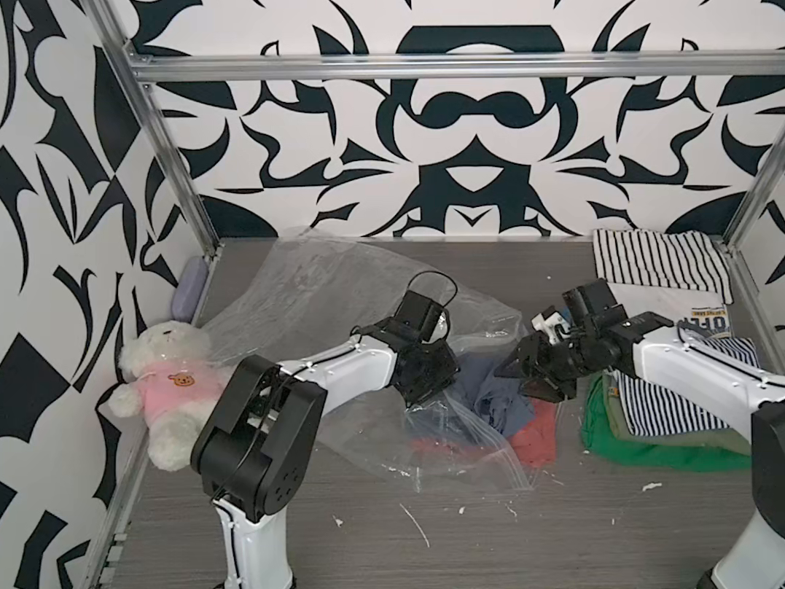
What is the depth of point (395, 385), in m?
0.730
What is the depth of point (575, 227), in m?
1.248
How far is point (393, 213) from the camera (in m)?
1.220
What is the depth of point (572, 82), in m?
0.994
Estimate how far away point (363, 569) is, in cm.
81.4
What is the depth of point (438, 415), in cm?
89.4
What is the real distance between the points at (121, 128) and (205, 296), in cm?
35.4
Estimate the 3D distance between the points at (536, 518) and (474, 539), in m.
0.103
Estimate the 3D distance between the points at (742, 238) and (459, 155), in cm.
67.1
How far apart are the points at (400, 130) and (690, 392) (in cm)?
72.2
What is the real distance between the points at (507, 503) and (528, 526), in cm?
4.6
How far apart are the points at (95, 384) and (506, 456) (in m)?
0.651
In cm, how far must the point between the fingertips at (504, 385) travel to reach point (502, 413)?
4.4
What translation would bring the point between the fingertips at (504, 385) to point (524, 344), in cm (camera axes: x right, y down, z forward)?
2.5, -6.9, -5.0
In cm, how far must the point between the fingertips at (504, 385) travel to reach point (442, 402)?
10.5
